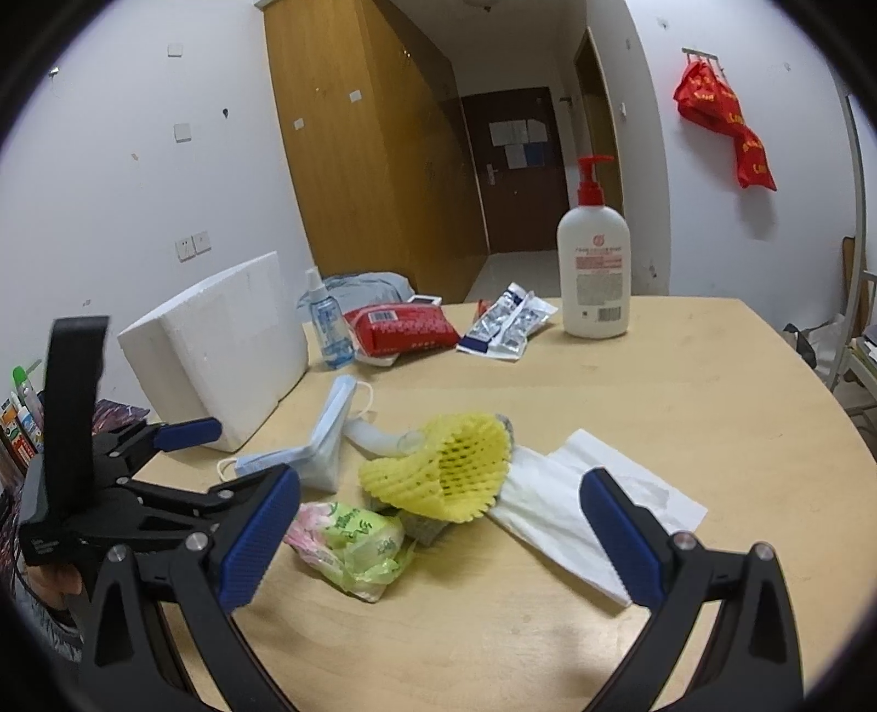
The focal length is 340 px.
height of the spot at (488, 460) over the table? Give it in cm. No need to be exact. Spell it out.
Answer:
Six centimetres.
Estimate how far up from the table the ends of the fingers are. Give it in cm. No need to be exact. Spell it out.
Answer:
Eight centimetres.
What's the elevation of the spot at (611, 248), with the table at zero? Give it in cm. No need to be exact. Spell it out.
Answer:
Eleven centimetres.
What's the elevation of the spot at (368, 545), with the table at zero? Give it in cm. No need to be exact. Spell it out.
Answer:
Three centimetres.
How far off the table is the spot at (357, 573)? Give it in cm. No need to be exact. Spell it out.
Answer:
Two centimetres.
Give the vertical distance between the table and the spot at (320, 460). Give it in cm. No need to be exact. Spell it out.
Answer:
Four centimetres.
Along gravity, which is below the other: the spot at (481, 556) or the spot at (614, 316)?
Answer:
The spot at (481, 556).
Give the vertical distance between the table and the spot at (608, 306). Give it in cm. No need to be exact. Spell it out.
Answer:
Four centimetres.
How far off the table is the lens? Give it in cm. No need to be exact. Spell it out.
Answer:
Eighteen centimetres.
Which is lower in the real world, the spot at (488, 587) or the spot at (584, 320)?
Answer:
The spot at (488, 587).
